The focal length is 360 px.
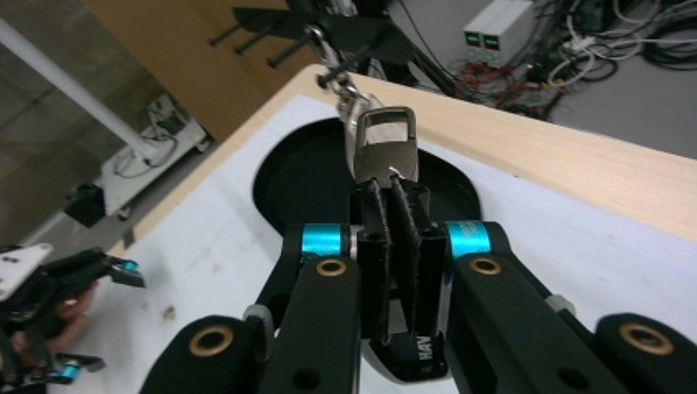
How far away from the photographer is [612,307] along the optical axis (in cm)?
23.2

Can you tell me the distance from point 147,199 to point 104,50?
89.5 centimetres

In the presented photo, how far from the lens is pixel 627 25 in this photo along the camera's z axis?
1191 millimetres

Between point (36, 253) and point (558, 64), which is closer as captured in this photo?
point (36, 253)

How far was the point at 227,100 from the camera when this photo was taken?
182.6 cm

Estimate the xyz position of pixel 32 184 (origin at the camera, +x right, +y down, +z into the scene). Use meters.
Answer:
(-1.908, -0.071, 2.140)

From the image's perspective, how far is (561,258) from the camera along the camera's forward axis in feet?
0.86

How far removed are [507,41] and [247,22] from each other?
1.24 m

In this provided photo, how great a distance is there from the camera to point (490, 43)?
1.30 metres

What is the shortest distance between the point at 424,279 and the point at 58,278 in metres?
0.46

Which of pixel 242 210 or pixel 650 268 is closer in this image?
pixel 650 268

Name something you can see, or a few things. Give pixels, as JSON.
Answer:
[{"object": "flat metal-and-black key fob", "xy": [383, 156]}]

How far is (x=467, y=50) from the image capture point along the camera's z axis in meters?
1.49

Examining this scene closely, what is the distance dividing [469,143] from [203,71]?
1631mm

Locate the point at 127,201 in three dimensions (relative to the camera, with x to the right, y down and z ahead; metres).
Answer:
(-1.153, 0.025, 1.855)

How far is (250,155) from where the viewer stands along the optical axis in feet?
1.76

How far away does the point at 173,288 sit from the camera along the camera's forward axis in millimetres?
434

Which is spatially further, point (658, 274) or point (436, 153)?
point (436, 153)
